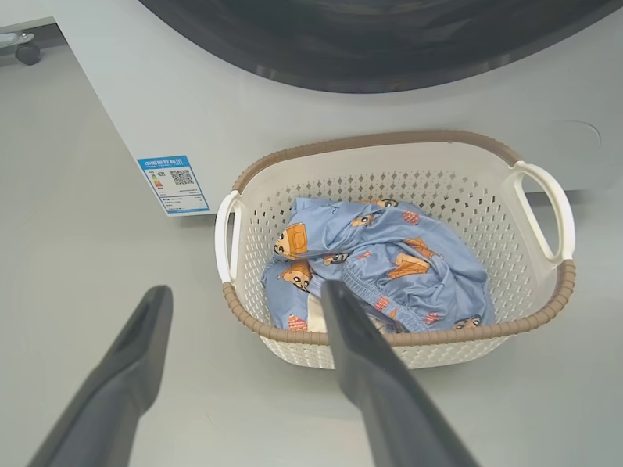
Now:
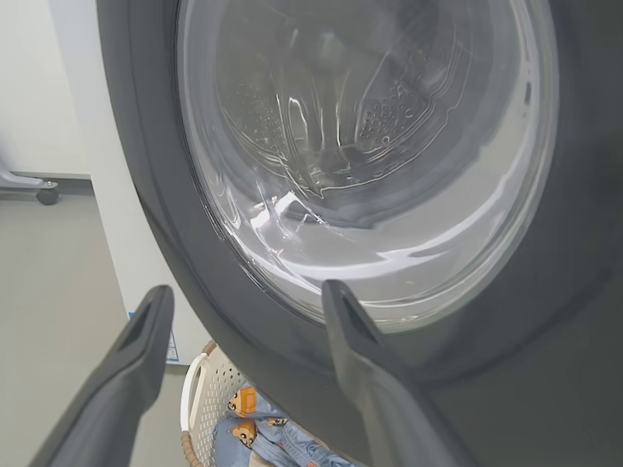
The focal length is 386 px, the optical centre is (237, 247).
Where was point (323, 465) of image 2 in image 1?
[397, 299]
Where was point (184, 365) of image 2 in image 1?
[213, 214]
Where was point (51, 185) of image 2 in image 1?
[26, 37]
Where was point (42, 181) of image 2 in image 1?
[16, 35]
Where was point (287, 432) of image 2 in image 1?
[349, 268]
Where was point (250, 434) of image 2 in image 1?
[304, 276]
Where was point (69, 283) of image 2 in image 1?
[75, 147]
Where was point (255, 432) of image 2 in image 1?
[310, 274]
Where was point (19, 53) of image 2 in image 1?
out of view
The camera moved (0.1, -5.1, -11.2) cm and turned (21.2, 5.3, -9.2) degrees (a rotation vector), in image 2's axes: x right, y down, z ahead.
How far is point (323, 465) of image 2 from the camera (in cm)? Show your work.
Match in image 1: (397, 299)
Lens distortion: small
With the camera's turn undone = (397, 299) rotated by (-21.2, -5.3, 9.2) degrees = (352, 481)
Disparity in x = 352 - 323 = 29 px
Pixels from centre = 352 - 237 = 115 px
Depth = (focal length × move right - pixels from centre × move ahead) / disparity = (386 × 0.1 - 115 × (-11.2)) / 29 = (38.6 - (-1288)) / 29 = 1326.6 / 29 = 45.7 cm
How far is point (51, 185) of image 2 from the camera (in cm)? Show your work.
Match in image 1: (26, 37)
Lens distortion: small
With the camera's turn undone = (26, 37) rotated by (-21.2, -5.3, 9.2) degrees = (32, 161)
Disparity in y = 161 - 185 = -24 px
Pixels from centre = 161 - 247 = -86 px
Depth = (focal length × move down - pixels from centre × move ahead) / disparity = (386 × (-5.1) - (-86) × (-11.2)) / (-24) = (-1968.6 - 963.2) / (-24) = -2931.8 / (-24) = 122.2 cm
